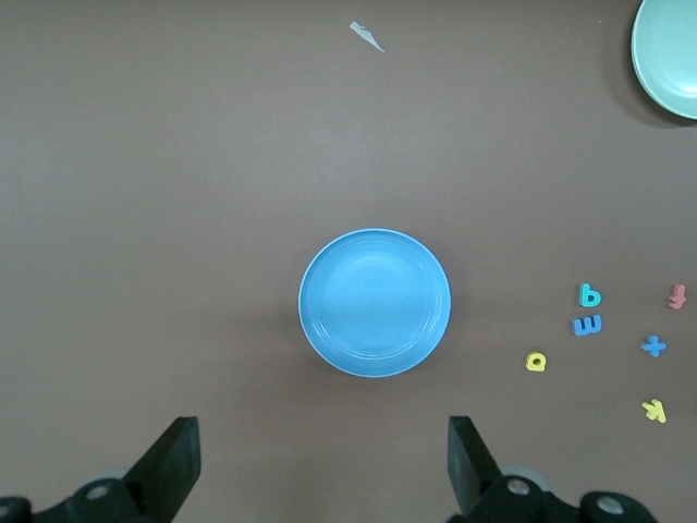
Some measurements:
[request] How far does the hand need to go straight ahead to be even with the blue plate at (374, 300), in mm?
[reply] 403 mm
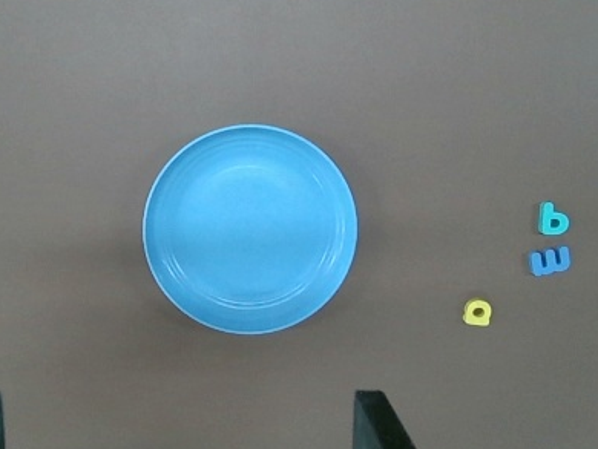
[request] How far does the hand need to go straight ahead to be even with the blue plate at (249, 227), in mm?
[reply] 402 mm
